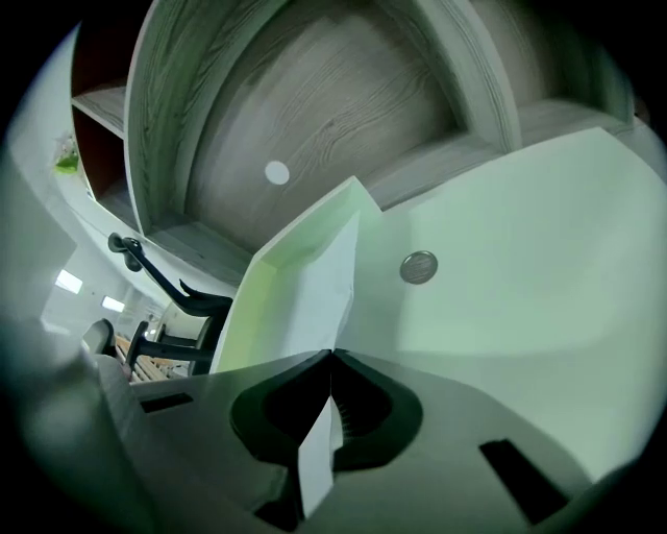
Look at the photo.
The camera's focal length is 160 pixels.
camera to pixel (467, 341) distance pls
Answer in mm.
Roughly 70 millimeters
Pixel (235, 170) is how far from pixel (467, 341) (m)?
Roughly 0.42 meters
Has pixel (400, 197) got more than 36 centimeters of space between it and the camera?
No
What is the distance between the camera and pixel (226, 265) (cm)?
Roughly 43 centimeters
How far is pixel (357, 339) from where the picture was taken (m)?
Roughly 0.13 meters
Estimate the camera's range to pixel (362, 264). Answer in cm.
Roughly 16 centimeters
